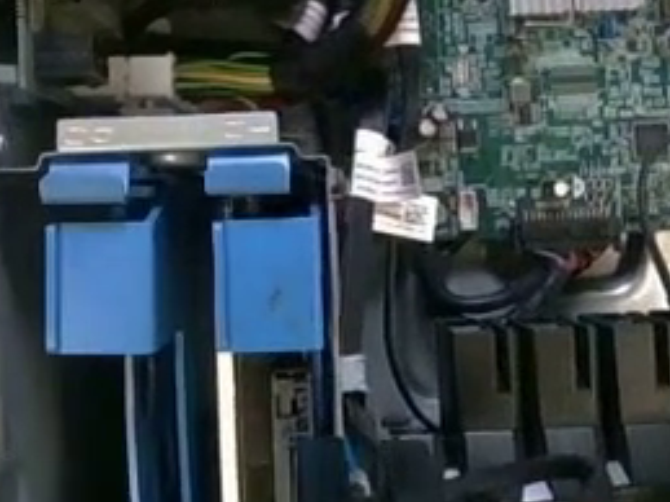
- Range to the surface at <474, 329>?
A. 271 millimeters
B. 391 millimeters
- A
- which is deeper the surface at <192, 472> or the surface at <645, 125>
A. the surface at <192, 472>
B. the surface at <645, 125>
- B
- how far away is the surface at <267, 461> from the camera in this shot
A. 410 millimeters
B. 213 millimeters
C. 110 millimeters
- B
- Estimate the camera's range to the surface at <249, 415>.
A. 314 millimeters
B. 213 millimeters
- B
- How far away from the viewer does the surface at <161, 492> sit?
A. 1018 millimeters
B. 2097 millimeters
C. 240 millimeters
D. 494 millimeters
- C
